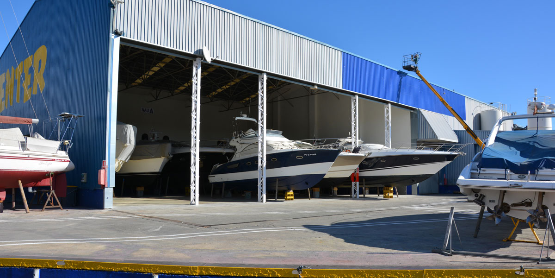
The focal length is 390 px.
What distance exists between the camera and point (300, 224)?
9258 mm

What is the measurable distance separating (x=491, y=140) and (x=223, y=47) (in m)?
11.6

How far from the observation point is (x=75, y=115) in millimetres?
13734

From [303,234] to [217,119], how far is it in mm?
25282

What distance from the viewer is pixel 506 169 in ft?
19.8

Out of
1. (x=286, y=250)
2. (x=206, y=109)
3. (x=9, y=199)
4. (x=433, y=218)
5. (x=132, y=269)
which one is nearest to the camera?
(x=132, y=269)

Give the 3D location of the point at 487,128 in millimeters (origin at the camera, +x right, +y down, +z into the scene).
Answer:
(16695, -865, 30797)

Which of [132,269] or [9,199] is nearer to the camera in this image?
[132,269]

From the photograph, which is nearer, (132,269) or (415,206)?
(132,269)

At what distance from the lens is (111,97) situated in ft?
44.1

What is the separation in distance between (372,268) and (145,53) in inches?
726

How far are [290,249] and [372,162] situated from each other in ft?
50.3

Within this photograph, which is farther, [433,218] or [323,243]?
[433,218]

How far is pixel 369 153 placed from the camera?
2020 cm

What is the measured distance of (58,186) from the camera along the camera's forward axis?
45.3 feet

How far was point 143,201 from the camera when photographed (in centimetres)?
1742

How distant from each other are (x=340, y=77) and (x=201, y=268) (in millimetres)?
18397

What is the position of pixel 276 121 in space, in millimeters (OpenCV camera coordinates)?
(-56, -1398, 31188)

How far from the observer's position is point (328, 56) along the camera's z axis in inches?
805

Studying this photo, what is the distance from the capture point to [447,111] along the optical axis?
1129 inches

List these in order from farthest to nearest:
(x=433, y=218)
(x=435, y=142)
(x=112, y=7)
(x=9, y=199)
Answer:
(x=435, y=142), (x=9, y=199), (x=112, y=7), (x=433, y=218)

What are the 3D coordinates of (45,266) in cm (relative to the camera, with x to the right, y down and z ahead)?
(-231, 127, 385)

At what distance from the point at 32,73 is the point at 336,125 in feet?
60.6
